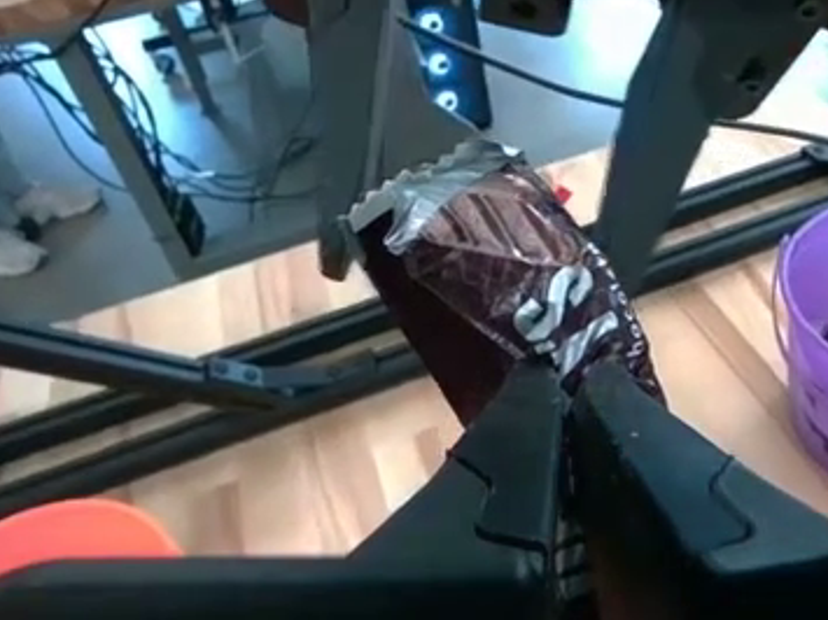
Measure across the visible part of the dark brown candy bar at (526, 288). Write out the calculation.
Actual size ≈ 3.0 cm
Edges: (419, 351), (596, 248)
Apparent size = √((596 - 419)² + (351 - 248)²) = 205 px
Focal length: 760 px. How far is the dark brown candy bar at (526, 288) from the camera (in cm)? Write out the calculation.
Distance from the camera = focal length · actual size / apparent size = 760 · 3.0 / 205 = 11.1 cm
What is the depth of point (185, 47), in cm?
246.7
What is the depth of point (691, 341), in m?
0.53
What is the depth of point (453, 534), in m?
0.06
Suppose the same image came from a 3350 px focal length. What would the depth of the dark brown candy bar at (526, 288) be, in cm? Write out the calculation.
Distance from the camera = focal length · actual size / apparent size = 3350 · 3.0 / 205 = 49.0 cm
